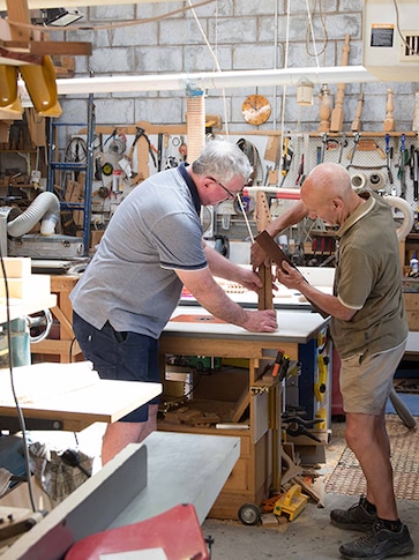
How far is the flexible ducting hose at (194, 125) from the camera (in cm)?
450.8
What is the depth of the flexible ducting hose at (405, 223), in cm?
469.5
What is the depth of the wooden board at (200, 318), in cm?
421.1
